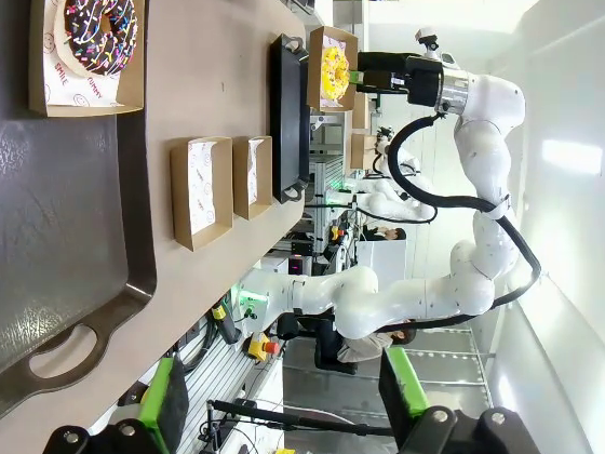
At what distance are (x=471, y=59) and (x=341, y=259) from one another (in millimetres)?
2843

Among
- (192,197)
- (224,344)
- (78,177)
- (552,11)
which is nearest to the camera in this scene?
(78,177)

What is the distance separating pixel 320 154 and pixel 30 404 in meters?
2.739

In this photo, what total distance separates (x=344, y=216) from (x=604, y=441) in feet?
8.332

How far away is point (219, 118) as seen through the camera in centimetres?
59.5

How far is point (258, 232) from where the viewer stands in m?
0.819

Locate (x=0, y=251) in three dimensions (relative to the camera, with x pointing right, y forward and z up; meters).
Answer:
(-0.228, 0.232, -0.017)

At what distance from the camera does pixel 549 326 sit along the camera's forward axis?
2.835 meters

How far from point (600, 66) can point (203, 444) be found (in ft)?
10.383

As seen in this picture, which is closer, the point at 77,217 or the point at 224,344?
the point at 77,217

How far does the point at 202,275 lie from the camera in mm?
580

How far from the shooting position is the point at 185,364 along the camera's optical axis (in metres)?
0.809

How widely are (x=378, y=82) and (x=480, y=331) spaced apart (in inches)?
190.61

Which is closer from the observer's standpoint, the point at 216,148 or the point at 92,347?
the point at 92,347

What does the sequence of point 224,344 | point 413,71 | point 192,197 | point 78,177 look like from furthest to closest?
point 224,344, point 413,71, point 192,197, point 78,177

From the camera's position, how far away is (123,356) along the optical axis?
0.390m

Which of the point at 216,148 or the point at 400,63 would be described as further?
the point at 400,63

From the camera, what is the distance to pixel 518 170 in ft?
12.473

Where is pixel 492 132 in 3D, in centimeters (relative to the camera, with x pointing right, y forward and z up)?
(34.7, 64.4, 17.4)

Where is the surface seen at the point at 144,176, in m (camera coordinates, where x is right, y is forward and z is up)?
(-0.164, 0.380, 0.052)

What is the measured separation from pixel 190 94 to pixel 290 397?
421.2cm

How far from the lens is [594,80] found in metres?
2.161

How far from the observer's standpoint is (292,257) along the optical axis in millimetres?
2749
